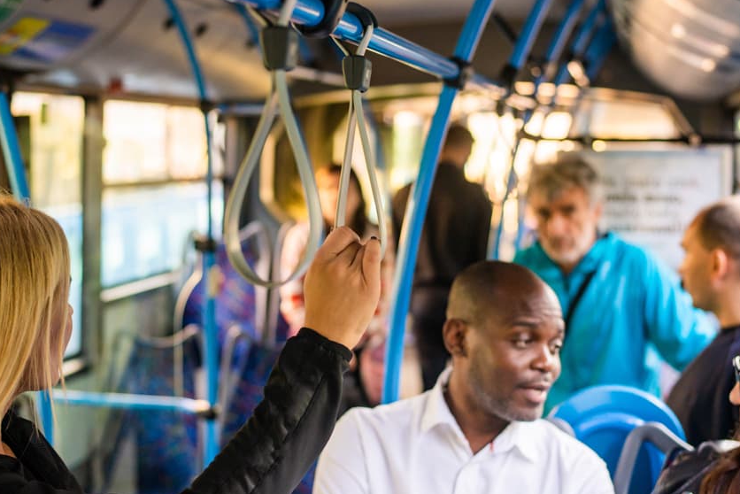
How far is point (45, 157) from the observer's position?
14.3ft

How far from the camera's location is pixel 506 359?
7.38ft

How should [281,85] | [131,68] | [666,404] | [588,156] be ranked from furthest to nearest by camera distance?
1. [131,68]
2. [588,156]
3. [666,404]
4. [281,85]

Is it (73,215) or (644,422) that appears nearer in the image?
(644,422)

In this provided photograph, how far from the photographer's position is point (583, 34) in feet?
14.0

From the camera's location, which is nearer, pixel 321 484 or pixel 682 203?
pixel 321 484

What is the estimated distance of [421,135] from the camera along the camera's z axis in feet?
26.2

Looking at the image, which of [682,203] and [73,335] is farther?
[73,335]

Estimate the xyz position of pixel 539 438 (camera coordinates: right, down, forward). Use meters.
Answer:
(0.37, 0.42, 2.17)

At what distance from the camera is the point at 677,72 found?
413 cm

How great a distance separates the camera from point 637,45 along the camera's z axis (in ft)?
13.4

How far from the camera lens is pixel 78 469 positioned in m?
4.83

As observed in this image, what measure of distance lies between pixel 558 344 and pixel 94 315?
10.2 feet

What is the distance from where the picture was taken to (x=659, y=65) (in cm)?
421

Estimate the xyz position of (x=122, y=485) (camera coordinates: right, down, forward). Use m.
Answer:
(-1.32, 1.27, 5.22)

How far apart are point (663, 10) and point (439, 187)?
1.68m

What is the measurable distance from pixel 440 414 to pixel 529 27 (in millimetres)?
1281

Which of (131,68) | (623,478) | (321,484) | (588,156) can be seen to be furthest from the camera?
(131,68)

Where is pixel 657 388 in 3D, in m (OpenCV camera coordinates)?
(0.98, 0.48, 3.36)

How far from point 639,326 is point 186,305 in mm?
2889

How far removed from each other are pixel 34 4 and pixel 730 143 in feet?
8.51

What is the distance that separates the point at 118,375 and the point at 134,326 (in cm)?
29

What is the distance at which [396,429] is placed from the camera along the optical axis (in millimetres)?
2160
